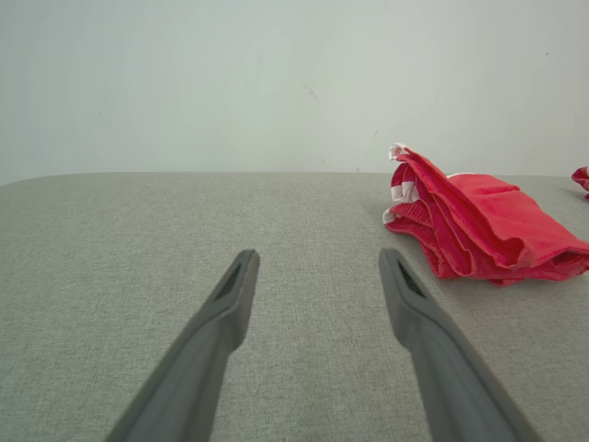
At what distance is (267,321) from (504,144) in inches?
31.99

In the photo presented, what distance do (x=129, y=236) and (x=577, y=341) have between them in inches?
14.53

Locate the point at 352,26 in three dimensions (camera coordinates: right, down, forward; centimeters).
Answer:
(11.0, -37.4, 56.3)

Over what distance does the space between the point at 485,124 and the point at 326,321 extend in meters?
0.728

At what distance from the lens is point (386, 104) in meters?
0.651

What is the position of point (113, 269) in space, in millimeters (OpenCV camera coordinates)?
(-143, 38, 245)

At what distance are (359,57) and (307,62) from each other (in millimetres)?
106

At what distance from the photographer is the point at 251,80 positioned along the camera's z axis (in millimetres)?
599

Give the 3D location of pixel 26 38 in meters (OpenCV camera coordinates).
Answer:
(-0.479, -0.326, 0.526)

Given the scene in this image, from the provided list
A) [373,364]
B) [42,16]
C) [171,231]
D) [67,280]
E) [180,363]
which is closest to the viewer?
[180,363]

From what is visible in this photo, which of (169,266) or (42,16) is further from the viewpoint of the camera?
(42,16)

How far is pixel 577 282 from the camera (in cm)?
24.8

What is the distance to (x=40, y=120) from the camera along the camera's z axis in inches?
23.83

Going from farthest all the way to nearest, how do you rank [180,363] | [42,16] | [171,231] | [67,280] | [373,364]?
1. [42,16]
2. [171,231]
3. [67,280]
4. [373,364]
5. [180,363]

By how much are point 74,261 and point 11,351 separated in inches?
3.22

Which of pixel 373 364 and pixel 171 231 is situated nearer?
pixel 373 364

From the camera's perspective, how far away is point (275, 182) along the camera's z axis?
1.284 feet

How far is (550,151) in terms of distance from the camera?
766mm

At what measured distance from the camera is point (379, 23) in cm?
56.4

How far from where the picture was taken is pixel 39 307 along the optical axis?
0.702ft

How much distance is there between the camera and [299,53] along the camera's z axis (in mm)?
580

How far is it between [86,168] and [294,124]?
45.8 cm

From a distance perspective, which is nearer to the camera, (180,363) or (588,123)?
(180,363)
